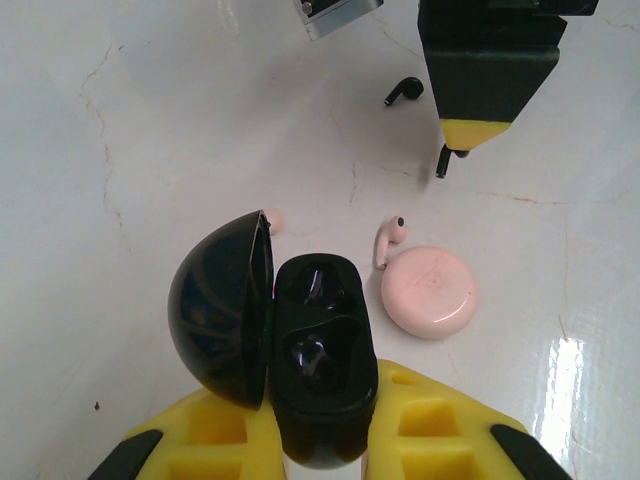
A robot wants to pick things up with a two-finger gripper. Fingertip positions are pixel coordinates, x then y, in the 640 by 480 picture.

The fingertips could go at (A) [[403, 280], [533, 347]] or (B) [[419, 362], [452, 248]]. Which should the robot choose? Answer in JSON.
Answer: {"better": "B", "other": "finger_hits_object"}

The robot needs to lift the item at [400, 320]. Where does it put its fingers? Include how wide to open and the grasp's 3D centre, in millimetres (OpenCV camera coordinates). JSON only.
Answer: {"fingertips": [[367, 266], [490, 330]], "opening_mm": 71, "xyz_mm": [56, 32, 210]}

